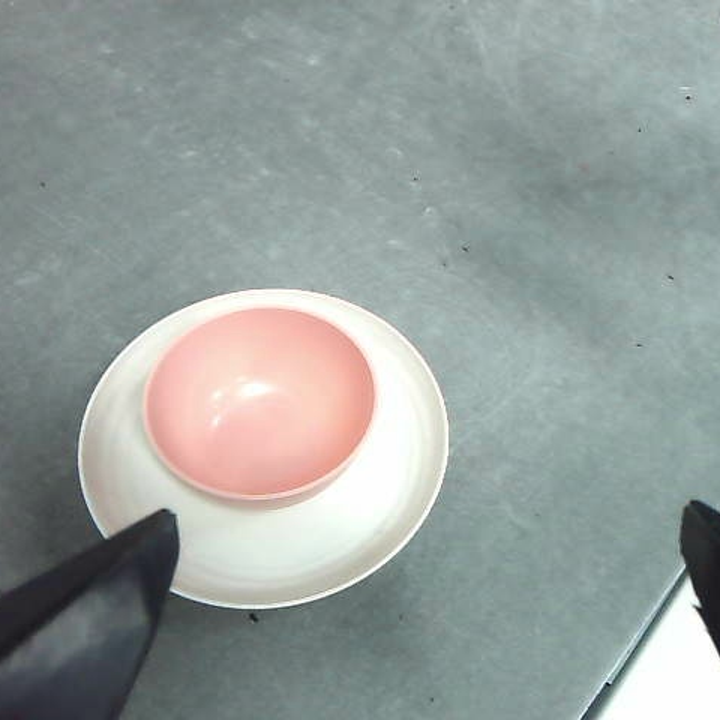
Right or left — which way should the gripper go to back away from the bowl at column 260, row 398?

right

With respect to the picture, does the bowl at column 260, row 398 head down or up to reach the white plate at column 249, row 554?

down

Which way do you shift the gripper sideways to widen the gap between it and the white plate at column 249, row 554?

right

